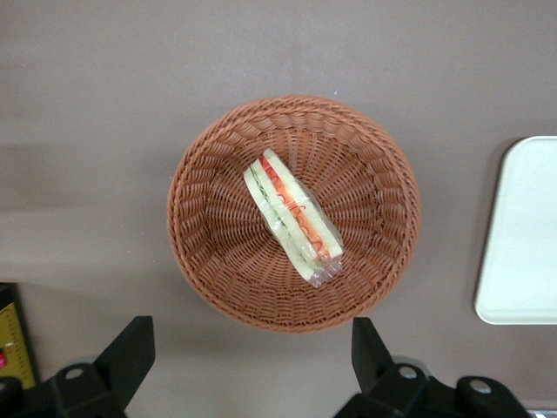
- remaining TCP advance to the round reddish-brown basket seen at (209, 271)? Reply in plain English.
- The approach-axis offset between the TCP and the round reddish-brown basket is 26.4 cm.
- fingertips to the sandwich under 30 cm? Return a boolean.
- True
- Is the round reddish-brown basket rightward of where the gripper currently is? Return a boolean.
- False
